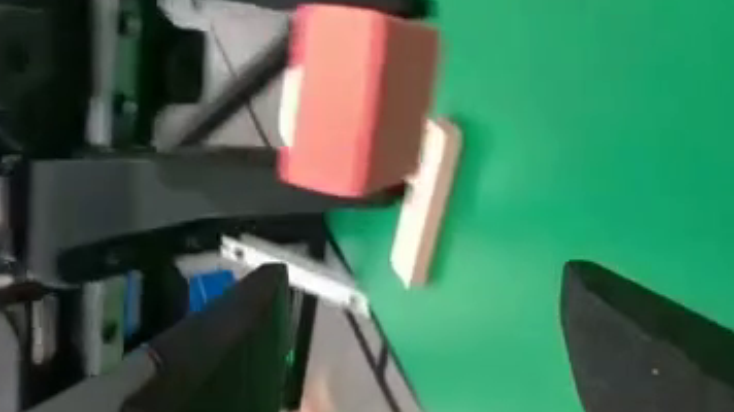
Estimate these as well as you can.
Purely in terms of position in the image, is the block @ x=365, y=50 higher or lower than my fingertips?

Higher.

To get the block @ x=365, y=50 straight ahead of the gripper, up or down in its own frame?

Up.

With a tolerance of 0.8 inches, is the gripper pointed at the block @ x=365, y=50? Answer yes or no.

No.

